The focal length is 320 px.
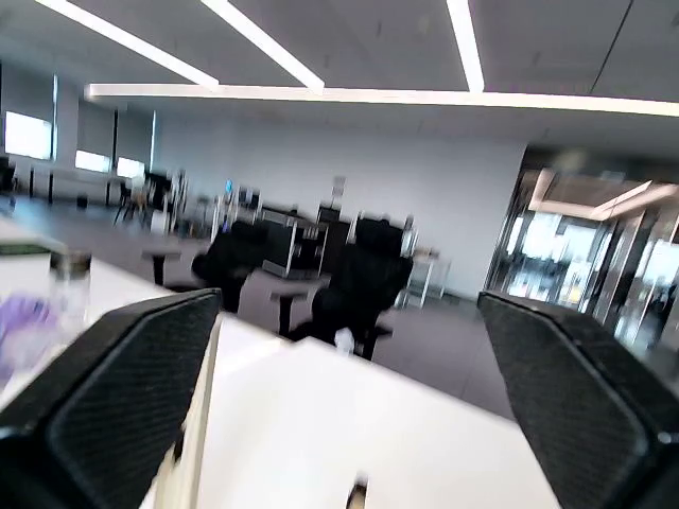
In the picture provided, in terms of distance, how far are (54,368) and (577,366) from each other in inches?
3.45

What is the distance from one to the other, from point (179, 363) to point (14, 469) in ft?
0.117

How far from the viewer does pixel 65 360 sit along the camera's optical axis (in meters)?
0.052

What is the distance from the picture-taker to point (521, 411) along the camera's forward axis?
0.076 metres

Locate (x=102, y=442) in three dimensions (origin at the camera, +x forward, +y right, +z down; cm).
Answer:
(5.0, -3.8, 2.6)

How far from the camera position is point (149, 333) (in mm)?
63

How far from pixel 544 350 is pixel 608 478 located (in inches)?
0.91

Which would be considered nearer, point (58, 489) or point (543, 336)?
point (58, 489)

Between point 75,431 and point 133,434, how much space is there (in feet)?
0.048

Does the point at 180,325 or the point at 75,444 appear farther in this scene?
the point at 180,325

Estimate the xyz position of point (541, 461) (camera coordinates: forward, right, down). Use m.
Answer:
(0.070, 0.042, 0.040)

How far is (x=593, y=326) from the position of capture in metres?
0.062

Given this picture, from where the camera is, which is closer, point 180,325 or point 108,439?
point 108,439

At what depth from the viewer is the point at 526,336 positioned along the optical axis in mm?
72

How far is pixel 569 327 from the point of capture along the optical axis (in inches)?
2.47

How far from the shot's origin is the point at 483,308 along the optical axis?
0.318 feet

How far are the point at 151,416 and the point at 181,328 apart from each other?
19 mm

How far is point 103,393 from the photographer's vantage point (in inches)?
1.99

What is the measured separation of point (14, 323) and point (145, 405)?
0.711 m

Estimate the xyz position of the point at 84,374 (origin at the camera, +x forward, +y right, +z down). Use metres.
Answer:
(0.049, -0.040, 0.015)

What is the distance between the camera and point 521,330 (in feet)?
0.246
